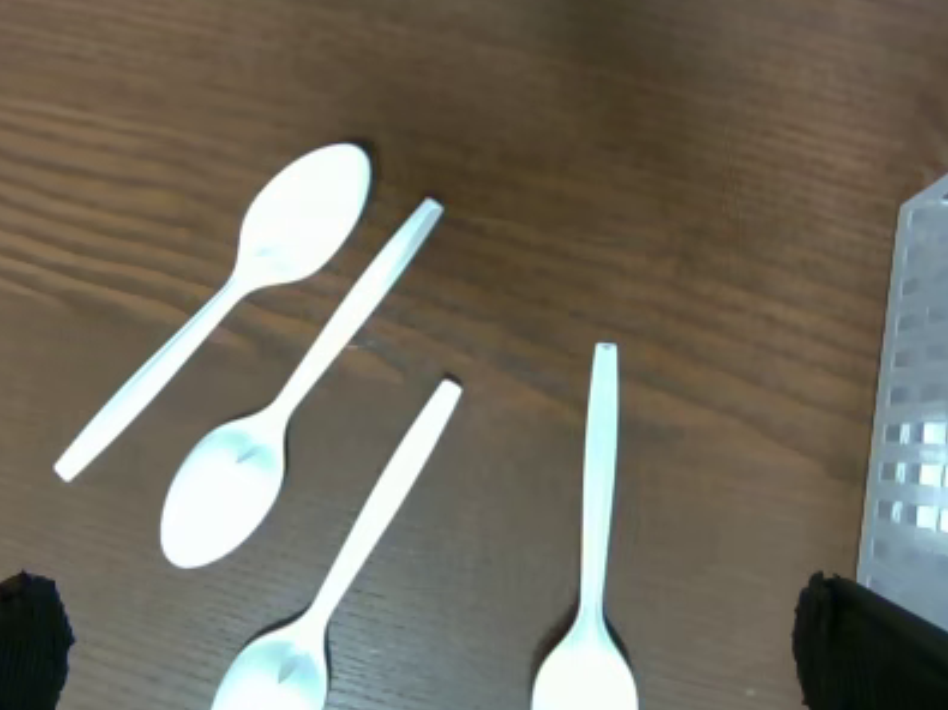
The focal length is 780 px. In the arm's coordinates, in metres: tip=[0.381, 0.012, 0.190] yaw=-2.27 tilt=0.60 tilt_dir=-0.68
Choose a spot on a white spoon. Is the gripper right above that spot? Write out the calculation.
White spoon: pixel (226, 485)
Spot straight below the gripper: (423, 509)
Error right in the image ~ -0.075 m
Error up in the image ~ 0.009 m
Image right, in the arm's axes = (cos(yaw), sin(yaw)) = (cos(-2.27), sin(-2.27)) = (-0.644, -0.765)
Image up, in the arm's axes = (-sin(yaw), cos(yaw)) = (0.765, -0.644)
Move = error right * image right + error up * image up = -0.075 * (-0.644, -0.765) + 0.009 * (0.765, -0.644) = (0.055, 0.052) m
Goal = tip + move = (0.381, 0.012) + (0.055, 0.052) = (0.436, 0.064) m
Length of the move = sqrt(0.055**2 + 0.052**2) = 0.076 m
Lined up (within 0.02 m)? 0.076 >= 0.02, so no
